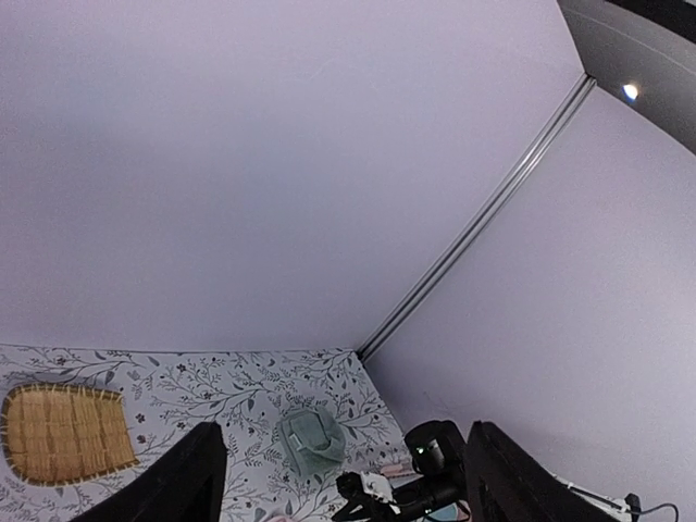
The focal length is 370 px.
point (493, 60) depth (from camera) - 53.6cm
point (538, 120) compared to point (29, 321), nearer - Point (29, 321)
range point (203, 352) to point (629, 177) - 96.2cm
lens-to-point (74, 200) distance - 38.1cm
